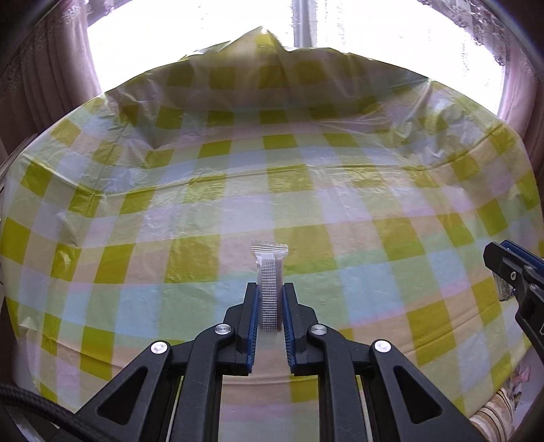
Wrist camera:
Along the camera's viewing axis, the spot at pixel <406, 124> is 0.316 m out.
Comparing the spot at pixel <306, 86> with the spot at pixel <126, 173>, the nearer to the camera is the spot at pixel <126, 173>.
Of the spot at pixel <236, 106> and the spot at pixel <228, 342>, the one nearer the lens is the spot at pixel <228, 342>.
The estimated depth of the spot at pixel <277, 393> from the camera is 0.124 m.
The depth of the spot at pixel <268, 96> is 0.386 m.
The segment joining the spot at pixel <306, 86> and the spot at pixel <406, 124> has a length of 0.226 m.
